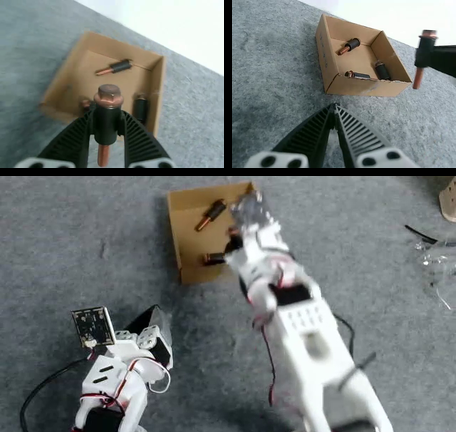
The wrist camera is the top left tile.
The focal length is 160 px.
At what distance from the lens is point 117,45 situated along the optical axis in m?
0.28

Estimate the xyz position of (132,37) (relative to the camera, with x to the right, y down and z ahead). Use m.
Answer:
(0.038, -0.106, 0.361)

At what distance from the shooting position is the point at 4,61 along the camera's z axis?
26.8 cm

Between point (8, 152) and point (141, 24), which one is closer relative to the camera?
point (8, 152)

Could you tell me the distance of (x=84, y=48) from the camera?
287 mm

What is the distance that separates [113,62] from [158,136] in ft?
0.51

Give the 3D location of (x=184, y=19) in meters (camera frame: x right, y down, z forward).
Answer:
(0.131, -0.125, 0.306)

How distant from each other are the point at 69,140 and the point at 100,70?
0.20 meters

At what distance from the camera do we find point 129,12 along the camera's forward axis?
0.35m

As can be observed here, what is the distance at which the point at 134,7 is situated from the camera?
0.34 m

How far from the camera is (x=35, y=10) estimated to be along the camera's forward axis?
347mm

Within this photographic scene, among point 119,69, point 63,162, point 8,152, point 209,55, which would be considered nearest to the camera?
point 63,162

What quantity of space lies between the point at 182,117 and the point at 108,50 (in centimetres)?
17.9

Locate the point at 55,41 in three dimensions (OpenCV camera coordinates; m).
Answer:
(-0.120, -0.084, 0.311)

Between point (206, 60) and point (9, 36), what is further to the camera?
point (206, 60)

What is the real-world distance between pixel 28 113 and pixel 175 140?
22.8 cm

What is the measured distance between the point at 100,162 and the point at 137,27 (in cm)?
31.2

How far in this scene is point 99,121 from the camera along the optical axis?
4.31 inches

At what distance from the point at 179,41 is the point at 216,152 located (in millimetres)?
222

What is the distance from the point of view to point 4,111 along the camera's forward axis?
0.23m

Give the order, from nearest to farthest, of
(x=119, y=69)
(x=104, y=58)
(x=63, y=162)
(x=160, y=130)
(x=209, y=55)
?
(x=63, y=162), (x=160, y=130), (x=119, y=69), (x=104, y=58), (x=209, y=55)

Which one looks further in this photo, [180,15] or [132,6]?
[132,6]

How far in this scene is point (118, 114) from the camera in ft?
0.37
